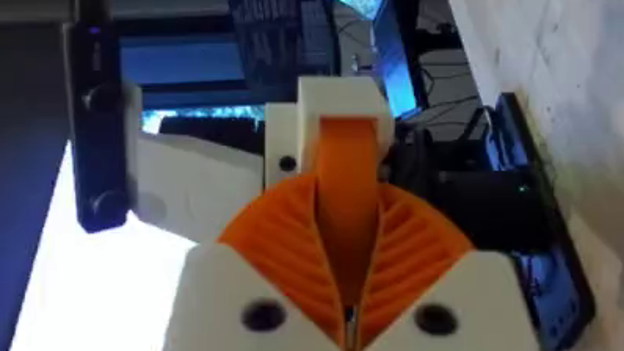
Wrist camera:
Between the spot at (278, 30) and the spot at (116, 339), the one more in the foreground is the spot at (278, 30).
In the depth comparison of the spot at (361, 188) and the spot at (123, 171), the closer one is the spot at (361, 188).
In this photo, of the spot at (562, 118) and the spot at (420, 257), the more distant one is the spot at (562, 118).
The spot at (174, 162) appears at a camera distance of 35.5 centimetres.
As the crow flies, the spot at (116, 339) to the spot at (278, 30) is 156.8 centimetres.
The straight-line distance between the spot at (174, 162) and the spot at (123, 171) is 3.5 centimetres.
